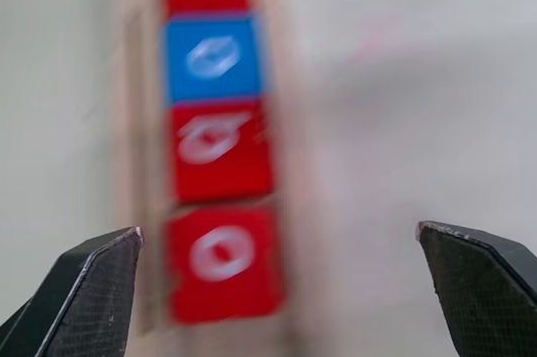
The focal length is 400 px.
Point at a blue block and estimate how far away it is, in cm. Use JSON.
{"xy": [212, 53], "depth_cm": 13.0}
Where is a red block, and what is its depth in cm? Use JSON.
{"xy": [225, 249], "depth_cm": 11.1}
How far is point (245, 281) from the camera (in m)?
0.110
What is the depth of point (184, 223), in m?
0.112
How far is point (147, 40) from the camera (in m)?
0.134
